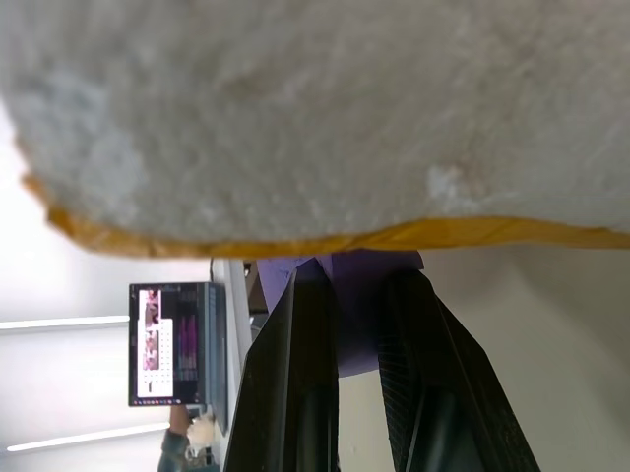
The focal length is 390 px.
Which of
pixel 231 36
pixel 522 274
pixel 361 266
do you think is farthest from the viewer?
pixel 522 274

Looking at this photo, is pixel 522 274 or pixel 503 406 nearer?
pixel 503 406

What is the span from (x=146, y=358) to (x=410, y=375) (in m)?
1.26

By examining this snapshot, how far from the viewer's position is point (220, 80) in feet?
0.19

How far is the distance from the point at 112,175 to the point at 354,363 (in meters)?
0.06

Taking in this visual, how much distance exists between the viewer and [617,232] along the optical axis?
0.218 ft

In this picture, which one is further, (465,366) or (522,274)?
(522,274)

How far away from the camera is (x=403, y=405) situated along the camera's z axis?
6.8cm

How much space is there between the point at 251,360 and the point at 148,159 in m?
0.04

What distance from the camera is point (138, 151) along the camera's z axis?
0.07m

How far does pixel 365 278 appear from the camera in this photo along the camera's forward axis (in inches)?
3.17

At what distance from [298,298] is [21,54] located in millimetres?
60

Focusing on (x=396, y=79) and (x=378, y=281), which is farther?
(x=378, y=281)

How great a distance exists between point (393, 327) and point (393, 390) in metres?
0.01

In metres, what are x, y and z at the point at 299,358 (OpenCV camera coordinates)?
(-0.002, 0.019, 0.062)

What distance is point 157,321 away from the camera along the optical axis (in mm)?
1169

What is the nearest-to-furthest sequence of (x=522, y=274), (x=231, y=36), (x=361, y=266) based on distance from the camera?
(x=231, y=36) < (x=361, y=266) < (x=522, y=274)

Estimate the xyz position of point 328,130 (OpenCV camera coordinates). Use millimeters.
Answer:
(2, -17, 60)

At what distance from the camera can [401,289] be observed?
7.8cm

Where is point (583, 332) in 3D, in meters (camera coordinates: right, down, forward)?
(0.068, 0.024, 0.097)

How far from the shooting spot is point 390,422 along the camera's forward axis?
77mm

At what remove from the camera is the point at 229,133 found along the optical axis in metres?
0.06

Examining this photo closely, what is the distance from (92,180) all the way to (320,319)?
0.05 metres
